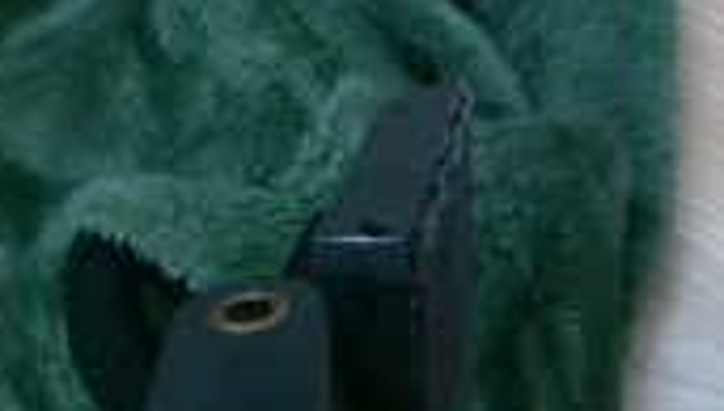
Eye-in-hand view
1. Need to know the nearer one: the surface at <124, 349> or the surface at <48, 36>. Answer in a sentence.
Pretty sure it's the surface at <124, 349>.
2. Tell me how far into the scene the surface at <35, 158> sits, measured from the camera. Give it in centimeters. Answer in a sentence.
The surface at <35, 158> sits about 16.9 cm away.
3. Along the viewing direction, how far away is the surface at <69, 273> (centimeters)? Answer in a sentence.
The depth is 13.9 cm.
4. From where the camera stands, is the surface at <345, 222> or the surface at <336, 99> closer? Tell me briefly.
The surface at <345, 222>.
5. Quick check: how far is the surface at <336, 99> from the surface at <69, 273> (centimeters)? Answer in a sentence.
They're about 4.4 cm apart.
